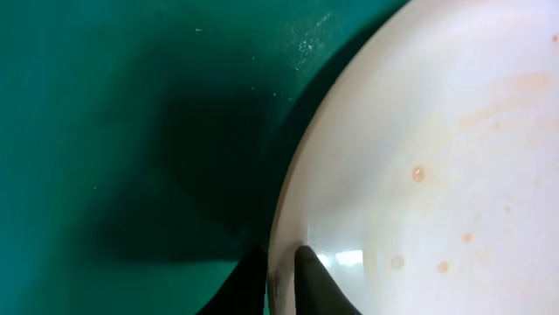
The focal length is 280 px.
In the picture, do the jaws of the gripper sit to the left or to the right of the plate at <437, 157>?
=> Left.
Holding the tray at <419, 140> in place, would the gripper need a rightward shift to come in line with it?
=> Yes.
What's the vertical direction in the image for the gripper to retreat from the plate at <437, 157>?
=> Down.
